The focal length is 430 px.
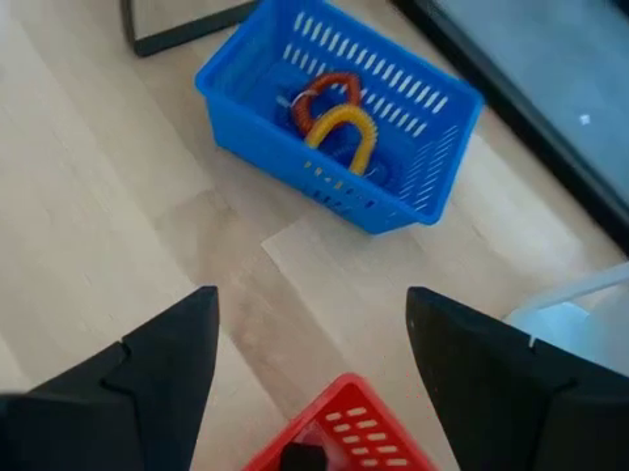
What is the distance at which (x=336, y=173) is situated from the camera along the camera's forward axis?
231 mm

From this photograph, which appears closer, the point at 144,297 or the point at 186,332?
the point at 186,332

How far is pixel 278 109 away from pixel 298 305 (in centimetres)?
13.9

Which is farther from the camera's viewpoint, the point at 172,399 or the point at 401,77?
the point at 401,77

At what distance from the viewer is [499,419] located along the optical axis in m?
0.073

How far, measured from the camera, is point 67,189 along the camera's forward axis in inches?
9.31

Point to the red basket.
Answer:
(349, 425)

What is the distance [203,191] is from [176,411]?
0.205 m

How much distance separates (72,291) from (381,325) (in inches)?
7.04

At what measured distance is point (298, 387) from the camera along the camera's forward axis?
236 millimetres

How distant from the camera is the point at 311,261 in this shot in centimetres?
26.8

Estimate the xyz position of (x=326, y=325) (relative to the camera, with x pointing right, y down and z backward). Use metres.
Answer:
(0.007, 0.053, -0.255)

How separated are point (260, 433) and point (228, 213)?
127mm

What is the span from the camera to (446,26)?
1.215 ft

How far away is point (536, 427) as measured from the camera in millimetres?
65

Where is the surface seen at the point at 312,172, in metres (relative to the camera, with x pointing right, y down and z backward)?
(-0.002, -0.037, -0.249)

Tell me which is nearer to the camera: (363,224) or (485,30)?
(363,224)

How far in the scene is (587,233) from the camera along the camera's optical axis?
35.0cm
